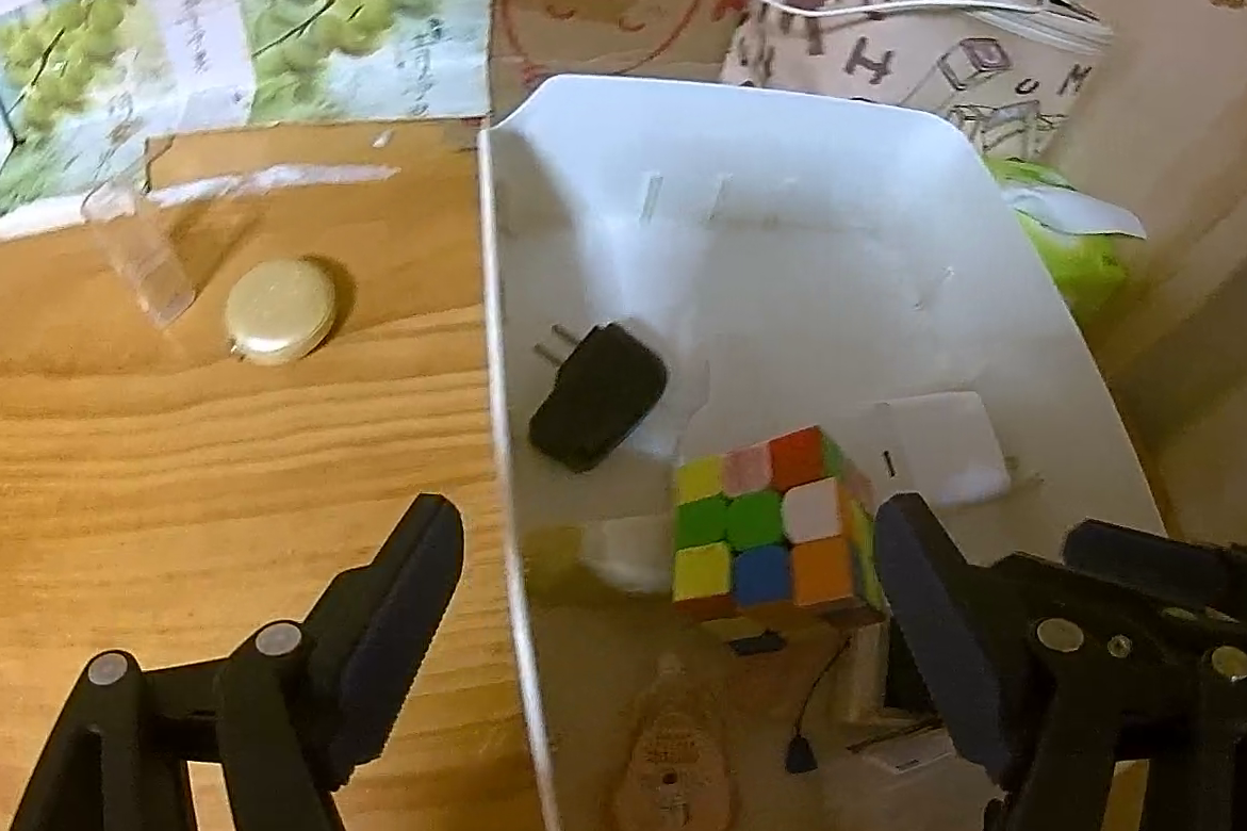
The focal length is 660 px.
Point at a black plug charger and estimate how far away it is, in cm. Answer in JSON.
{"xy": [597, 397], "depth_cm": 25.2}
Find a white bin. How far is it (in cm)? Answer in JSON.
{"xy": [502, 429], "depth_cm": 17.0}
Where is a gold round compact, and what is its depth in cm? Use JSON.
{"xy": [283, 312], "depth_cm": 25.0}
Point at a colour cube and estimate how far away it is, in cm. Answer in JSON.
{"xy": [768, 536], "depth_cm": 18.4}
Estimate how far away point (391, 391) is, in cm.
26.0
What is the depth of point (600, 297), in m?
0.31
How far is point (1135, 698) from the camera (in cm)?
5.7
